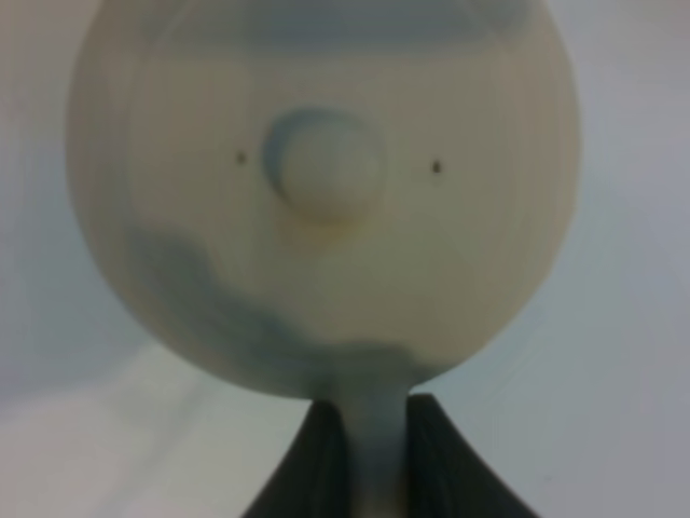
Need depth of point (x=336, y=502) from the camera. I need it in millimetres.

Around 90mm

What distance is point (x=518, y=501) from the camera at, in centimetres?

Around 8.2cm

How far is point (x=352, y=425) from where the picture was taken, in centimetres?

Around 10.9cm

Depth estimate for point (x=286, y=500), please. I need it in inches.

Around 3.3in

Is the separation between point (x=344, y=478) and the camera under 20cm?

Yep

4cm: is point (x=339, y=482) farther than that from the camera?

Yep

